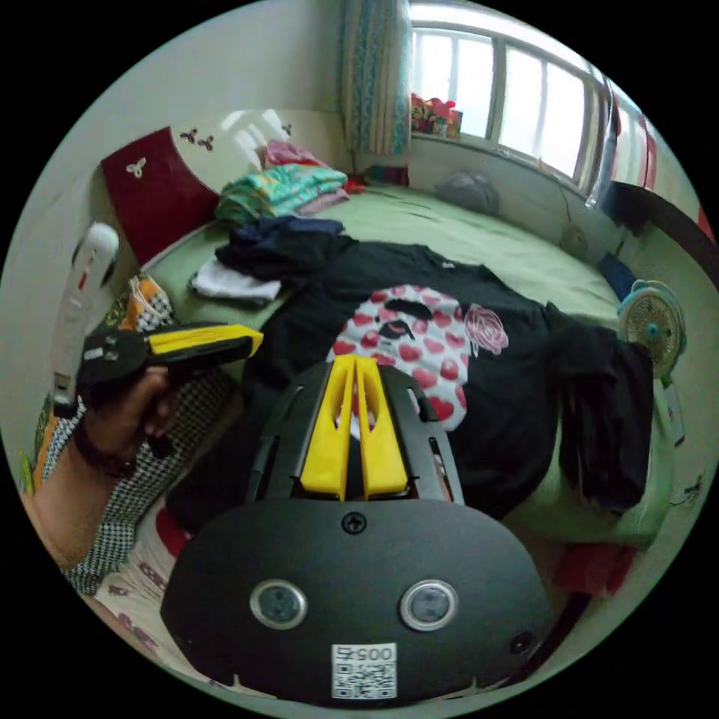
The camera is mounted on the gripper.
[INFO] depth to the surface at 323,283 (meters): 0.40
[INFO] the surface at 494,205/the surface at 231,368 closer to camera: surface at 231,368
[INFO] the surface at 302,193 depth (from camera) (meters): 0.63
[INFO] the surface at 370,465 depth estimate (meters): 0.06
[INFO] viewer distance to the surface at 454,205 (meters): 0.94
